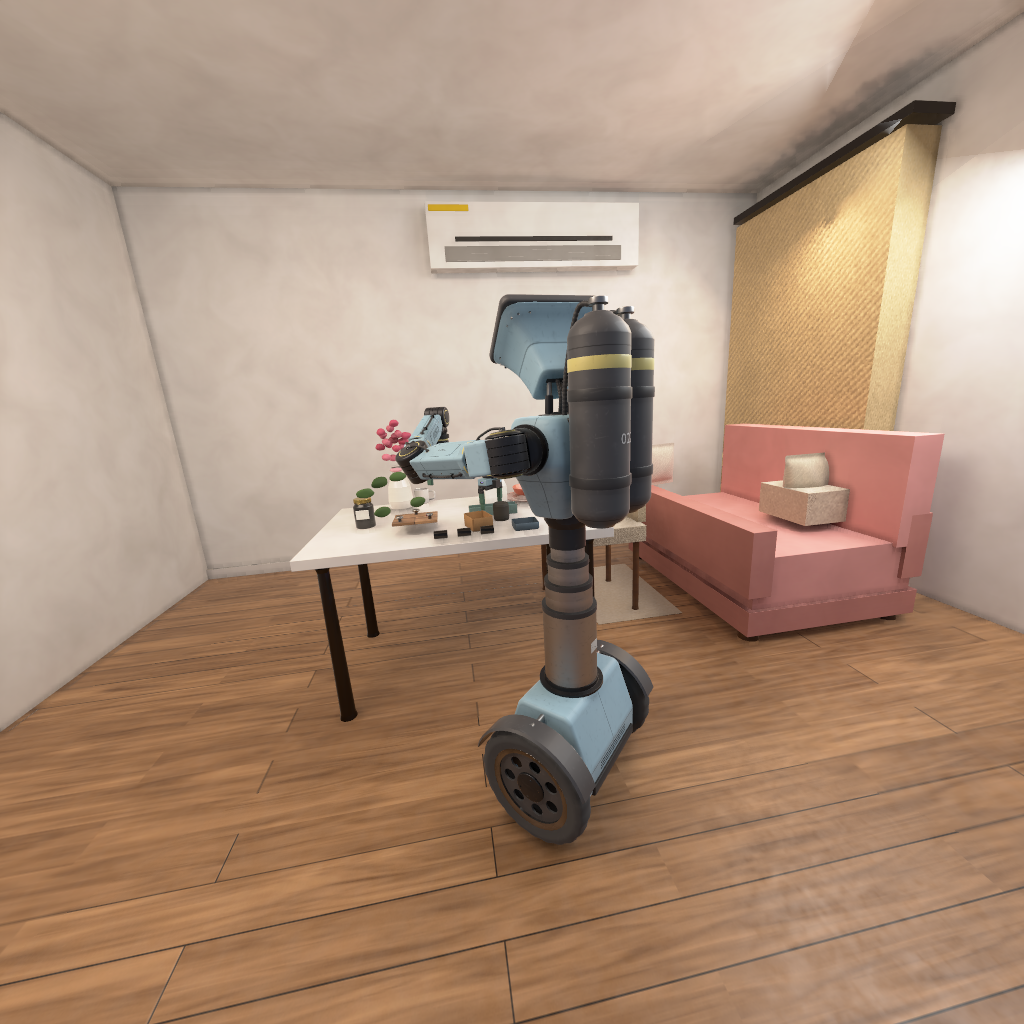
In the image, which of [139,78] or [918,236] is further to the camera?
[918,236]

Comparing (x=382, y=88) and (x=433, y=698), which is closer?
(x=433, y=698)

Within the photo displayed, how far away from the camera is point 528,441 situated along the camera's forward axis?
0.98 m

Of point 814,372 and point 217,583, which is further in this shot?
point 217,583

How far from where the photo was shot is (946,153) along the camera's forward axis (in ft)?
7.05

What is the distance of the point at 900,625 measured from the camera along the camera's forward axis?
2169 millimetres

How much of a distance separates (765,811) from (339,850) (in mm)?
1248

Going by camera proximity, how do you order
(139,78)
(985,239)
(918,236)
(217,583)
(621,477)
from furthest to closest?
1. (217,583)
2. (918,236)
3. (985,239)
4. (139,78)
5. (621,477)

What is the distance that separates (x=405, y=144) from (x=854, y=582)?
343.8 centimetres

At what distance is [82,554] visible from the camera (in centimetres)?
226.5

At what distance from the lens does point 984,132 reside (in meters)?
2.00

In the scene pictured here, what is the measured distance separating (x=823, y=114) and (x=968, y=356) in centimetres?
162.1

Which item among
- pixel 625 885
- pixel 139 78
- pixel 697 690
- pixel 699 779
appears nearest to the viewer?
pixel 625 885

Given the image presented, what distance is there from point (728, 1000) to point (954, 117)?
11.966 ft

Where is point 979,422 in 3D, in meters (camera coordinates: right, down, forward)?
(2.334, -0.447, 2.123)

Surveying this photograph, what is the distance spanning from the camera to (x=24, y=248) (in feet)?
6.91

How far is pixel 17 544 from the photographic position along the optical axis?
76.12 inches

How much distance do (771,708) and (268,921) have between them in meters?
1.75

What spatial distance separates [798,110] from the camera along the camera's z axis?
2.40m

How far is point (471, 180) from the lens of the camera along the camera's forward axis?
2935 mm

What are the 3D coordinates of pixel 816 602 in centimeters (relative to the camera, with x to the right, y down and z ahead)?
(149.4, 44.4, 208.6)

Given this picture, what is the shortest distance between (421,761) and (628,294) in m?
3.48

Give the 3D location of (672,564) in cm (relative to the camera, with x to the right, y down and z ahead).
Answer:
(101.9, 33.3, 269.9)
